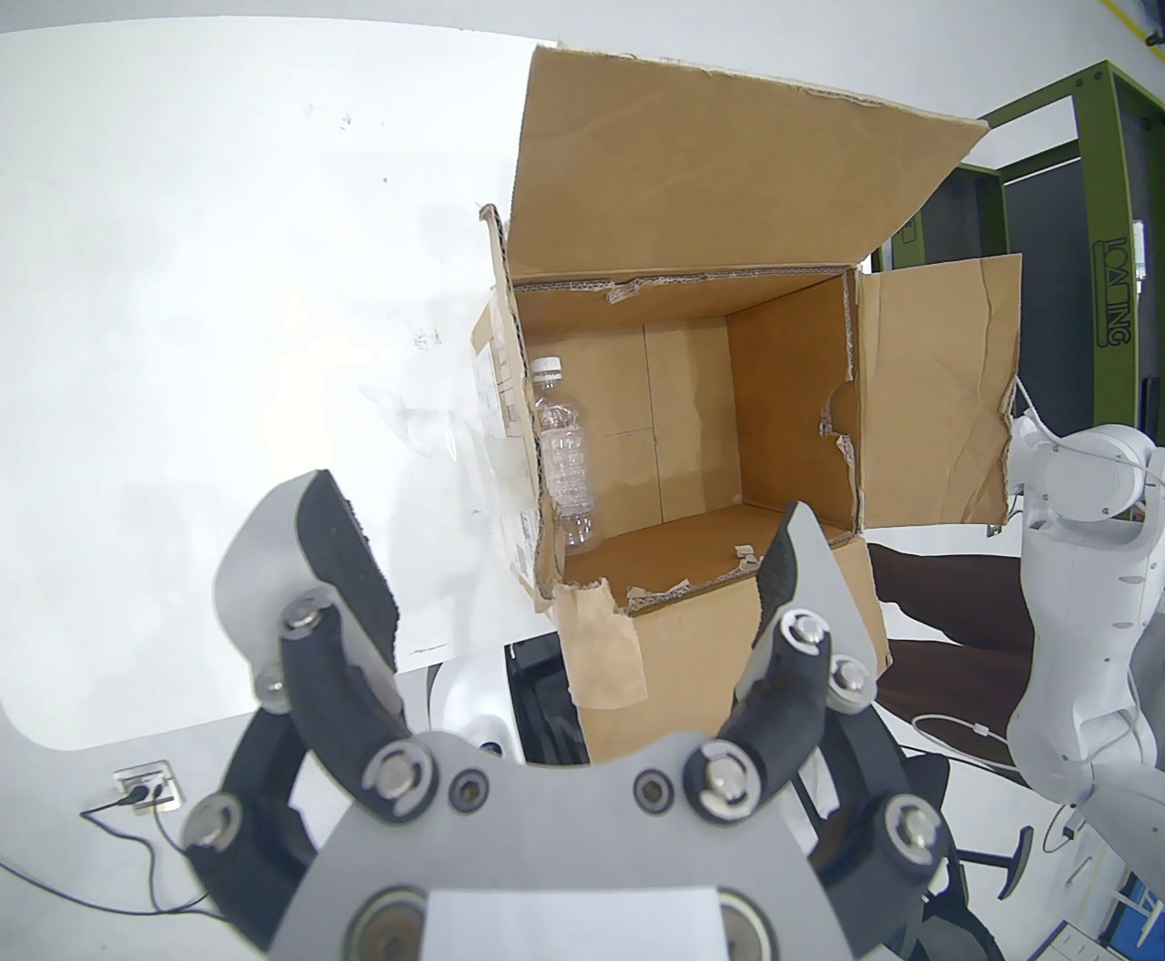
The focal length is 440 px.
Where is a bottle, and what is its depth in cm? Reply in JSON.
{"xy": [560, 415], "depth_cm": 42.1}
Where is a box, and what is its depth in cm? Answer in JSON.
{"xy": [693, 218], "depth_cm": 25.3}
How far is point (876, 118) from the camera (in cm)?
21.4
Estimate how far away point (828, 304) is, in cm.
37.3
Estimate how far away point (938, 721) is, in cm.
75.5
